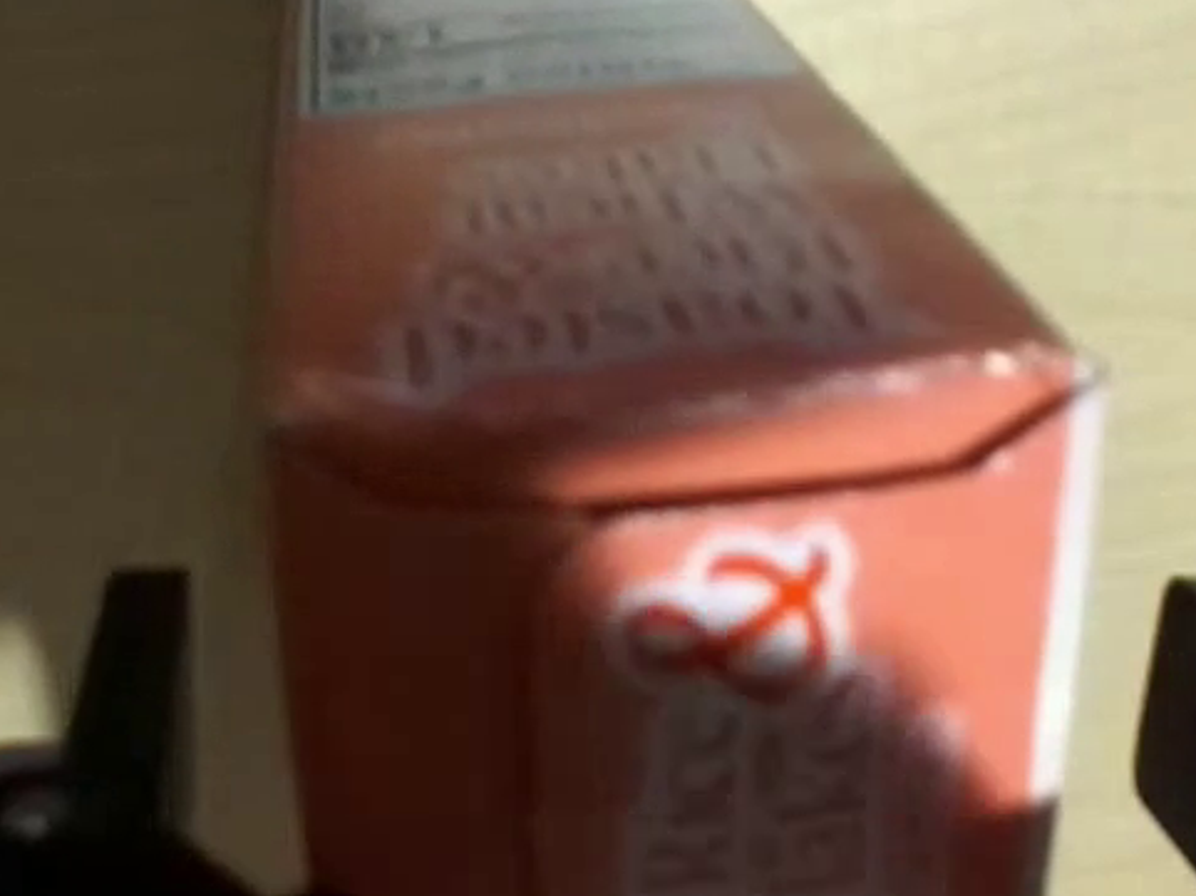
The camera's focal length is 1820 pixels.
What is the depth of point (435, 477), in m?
0.11
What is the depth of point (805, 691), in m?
0.11
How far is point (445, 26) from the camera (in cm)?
18.5
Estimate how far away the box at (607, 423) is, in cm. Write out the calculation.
True size ≈ 5.0 cm
Opposite edges: (269, 406), (1096, 449)
Size in pixels = √((1096 - 269)² + (449 - 406)²) = 828 px
Depth = focal length × true size / size in pixels = 1820 × 5.0 / 828 = 11.0 cm
